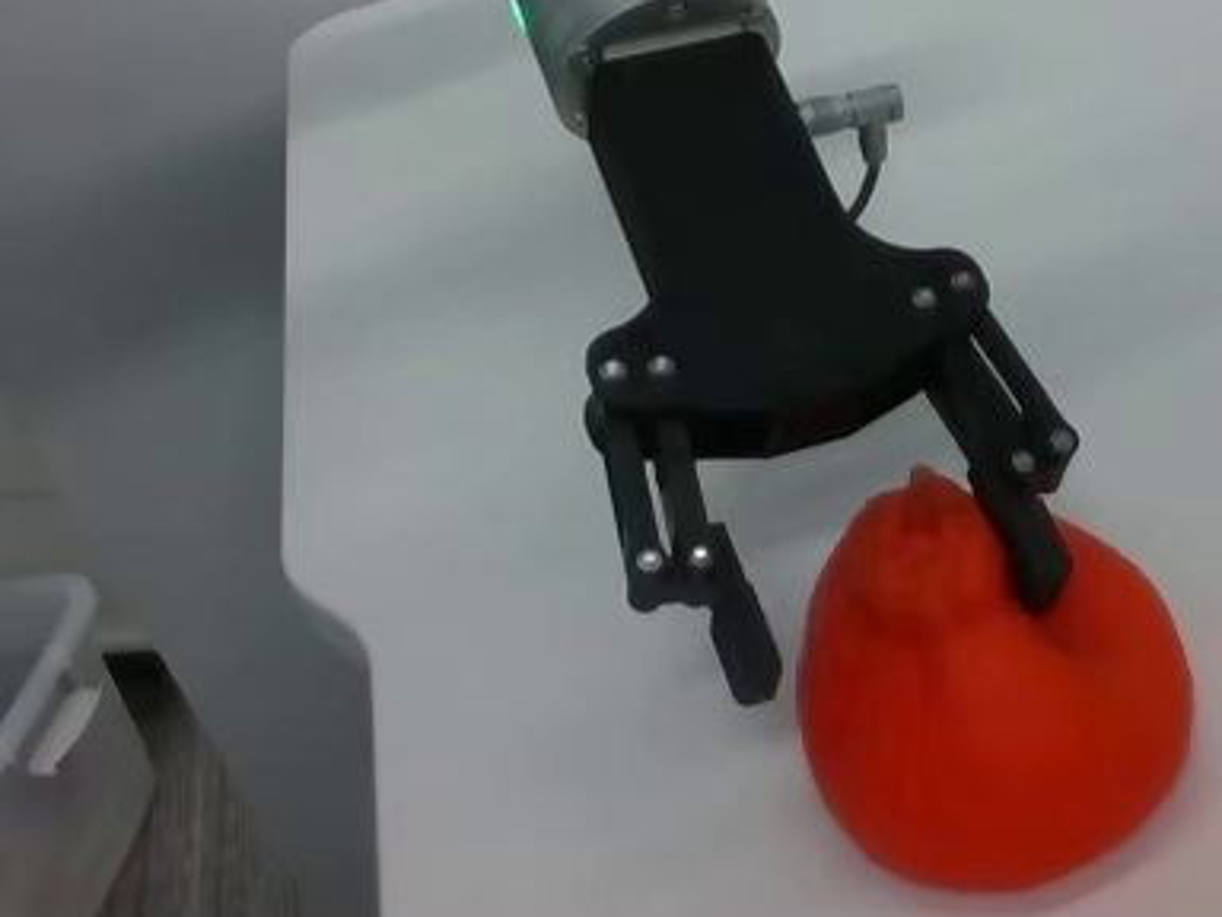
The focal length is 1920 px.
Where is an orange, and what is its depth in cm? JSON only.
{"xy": [994, 702], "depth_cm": 37.4}
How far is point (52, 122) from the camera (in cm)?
88.2
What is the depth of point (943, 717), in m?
0.376
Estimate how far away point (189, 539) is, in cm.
102.4
